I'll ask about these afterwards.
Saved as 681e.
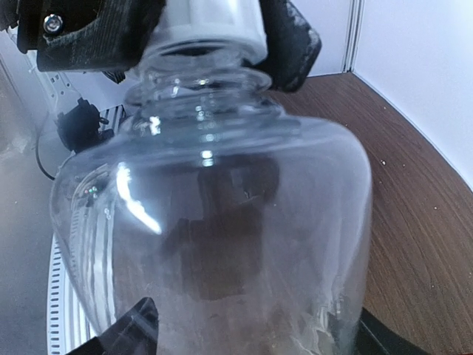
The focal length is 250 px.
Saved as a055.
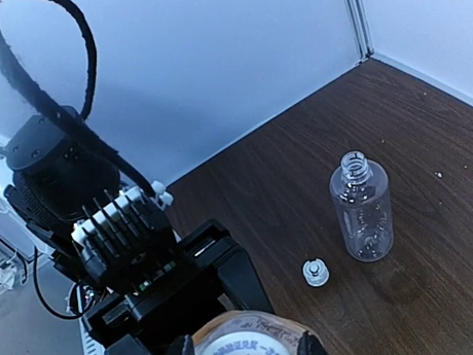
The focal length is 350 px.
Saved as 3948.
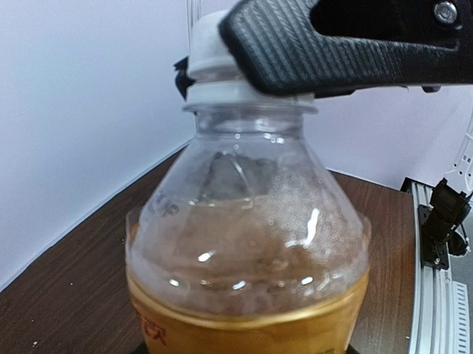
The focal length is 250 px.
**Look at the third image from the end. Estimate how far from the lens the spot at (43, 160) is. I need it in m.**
0.512

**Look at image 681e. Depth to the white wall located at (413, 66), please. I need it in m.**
0.483

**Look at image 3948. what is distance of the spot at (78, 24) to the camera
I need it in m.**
0.379

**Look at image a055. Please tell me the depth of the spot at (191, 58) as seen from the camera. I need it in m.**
0.662

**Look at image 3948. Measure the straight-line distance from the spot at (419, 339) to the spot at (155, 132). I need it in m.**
0.797

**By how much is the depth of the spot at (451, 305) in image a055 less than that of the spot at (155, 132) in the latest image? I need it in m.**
0.342

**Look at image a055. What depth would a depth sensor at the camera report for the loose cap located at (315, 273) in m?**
0.450

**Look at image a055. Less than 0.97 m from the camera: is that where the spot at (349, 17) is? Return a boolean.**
true

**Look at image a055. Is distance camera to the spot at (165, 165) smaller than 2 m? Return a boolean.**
true

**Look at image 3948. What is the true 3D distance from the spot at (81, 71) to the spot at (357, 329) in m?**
0.724

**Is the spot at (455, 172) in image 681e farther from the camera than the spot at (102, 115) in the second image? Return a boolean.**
false

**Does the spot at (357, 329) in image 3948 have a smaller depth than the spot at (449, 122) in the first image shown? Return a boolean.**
true

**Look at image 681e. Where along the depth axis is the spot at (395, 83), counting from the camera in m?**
0.567

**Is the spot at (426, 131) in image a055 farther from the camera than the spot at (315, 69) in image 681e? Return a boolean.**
false

